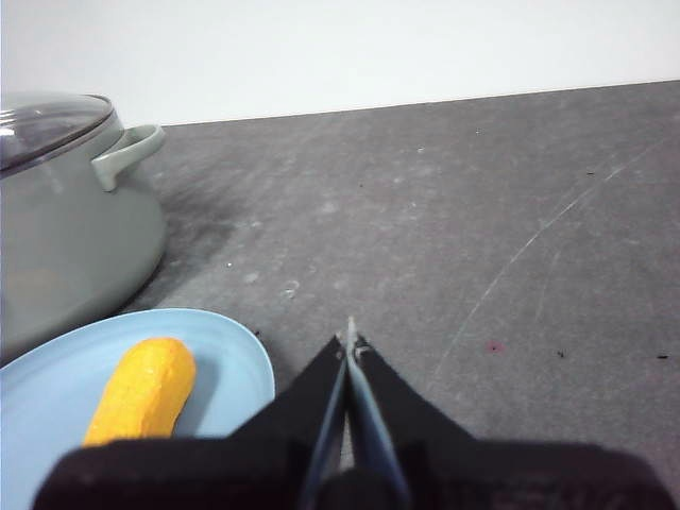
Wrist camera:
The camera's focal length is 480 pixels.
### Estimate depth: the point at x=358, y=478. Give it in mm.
The depth is 80 mm.

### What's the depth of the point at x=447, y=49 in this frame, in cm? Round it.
Close to 70 cm.

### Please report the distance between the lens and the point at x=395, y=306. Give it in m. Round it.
The point at x=395, y=306 sits about 0.34 m away.

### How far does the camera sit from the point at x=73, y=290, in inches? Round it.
Maybe 13 in.

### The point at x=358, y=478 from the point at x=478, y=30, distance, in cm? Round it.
Estimated: 71 cm.

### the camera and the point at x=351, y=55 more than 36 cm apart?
Yep.

